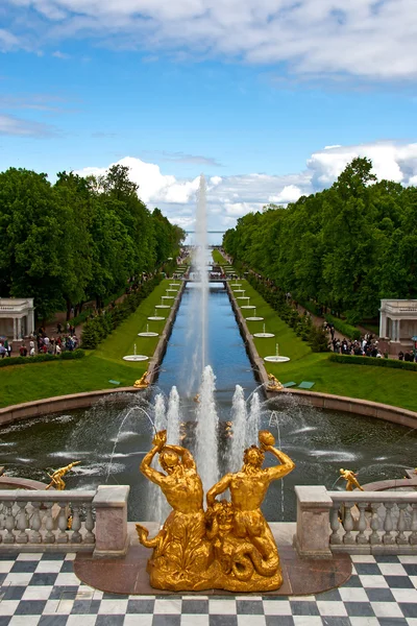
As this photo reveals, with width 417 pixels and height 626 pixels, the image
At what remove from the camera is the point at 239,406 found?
32.3m

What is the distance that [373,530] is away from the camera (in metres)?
12.5

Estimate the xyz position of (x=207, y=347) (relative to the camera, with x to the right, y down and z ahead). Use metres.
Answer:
(-0.04, 2.76, 51.09)

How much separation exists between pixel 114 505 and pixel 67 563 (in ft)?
4.84

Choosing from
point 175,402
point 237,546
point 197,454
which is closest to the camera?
point 237,546

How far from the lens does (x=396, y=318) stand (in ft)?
153

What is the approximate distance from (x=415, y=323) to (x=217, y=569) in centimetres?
4021

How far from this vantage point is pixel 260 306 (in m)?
74.4

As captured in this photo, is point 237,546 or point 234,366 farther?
point 234,366

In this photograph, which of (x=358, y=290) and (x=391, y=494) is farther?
(x=358, y=290)

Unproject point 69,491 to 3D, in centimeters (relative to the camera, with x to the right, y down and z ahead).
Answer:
(-266, 342, 1239)

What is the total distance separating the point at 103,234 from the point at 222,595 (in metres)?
54.3

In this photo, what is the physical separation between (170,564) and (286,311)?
49.8 metres

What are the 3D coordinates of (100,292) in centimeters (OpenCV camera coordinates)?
(-1024, -193, 6147)

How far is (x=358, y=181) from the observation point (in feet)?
180

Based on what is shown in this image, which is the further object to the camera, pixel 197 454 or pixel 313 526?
pixel 197 454

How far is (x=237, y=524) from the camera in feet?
36.4

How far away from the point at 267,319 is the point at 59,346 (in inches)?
1001

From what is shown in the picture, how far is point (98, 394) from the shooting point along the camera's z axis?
111ft

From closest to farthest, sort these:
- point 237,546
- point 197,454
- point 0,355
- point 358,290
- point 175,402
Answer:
point 237,546 < point 197,454 < point 175,402 < point 0,355 < point 358,290

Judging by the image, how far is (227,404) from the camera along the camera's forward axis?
33.8m

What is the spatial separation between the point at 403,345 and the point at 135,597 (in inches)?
1564

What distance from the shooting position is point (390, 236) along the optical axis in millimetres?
54938
